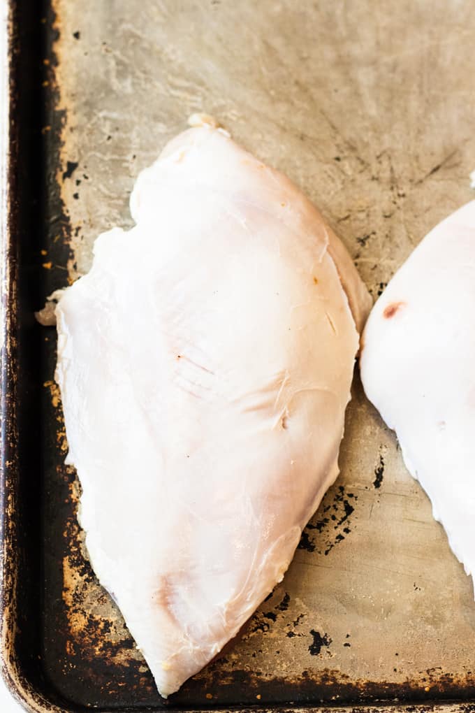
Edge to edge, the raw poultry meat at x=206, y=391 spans 0.10 m.
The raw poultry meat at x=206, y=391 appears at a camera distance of 0.36 m.
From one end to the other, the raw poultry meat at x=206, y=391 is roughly 0.20 m.
